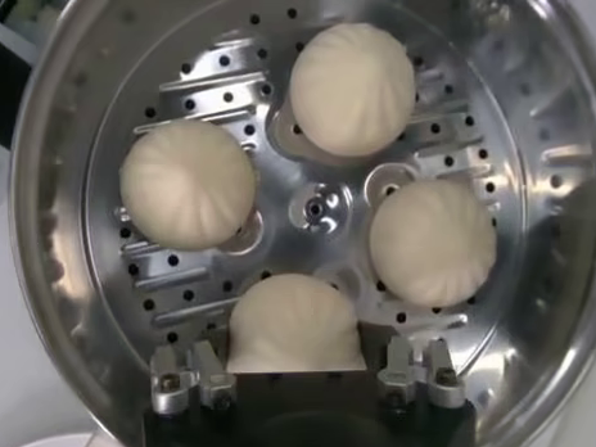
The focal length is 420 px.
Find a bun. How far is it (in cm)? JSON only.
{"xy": [294, 325], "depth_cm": 23.0}
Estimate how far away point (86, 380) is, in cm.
19.0
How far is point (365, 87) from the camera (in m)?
0.22
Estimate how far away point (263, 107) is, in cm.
26.3
